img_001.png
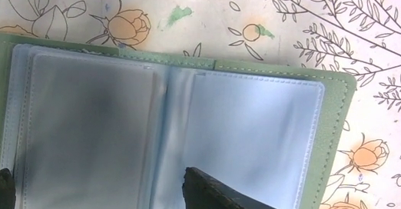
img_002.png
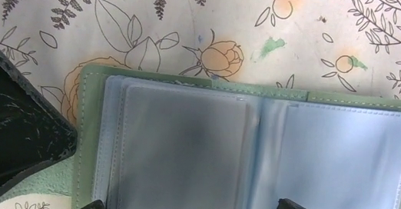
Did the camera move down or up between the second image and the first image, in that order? down
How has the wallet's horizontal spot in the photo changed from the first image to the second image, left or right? right
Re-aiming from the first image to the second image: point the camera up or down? up
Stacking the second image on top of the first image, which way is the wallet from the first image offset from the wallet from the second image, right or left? left
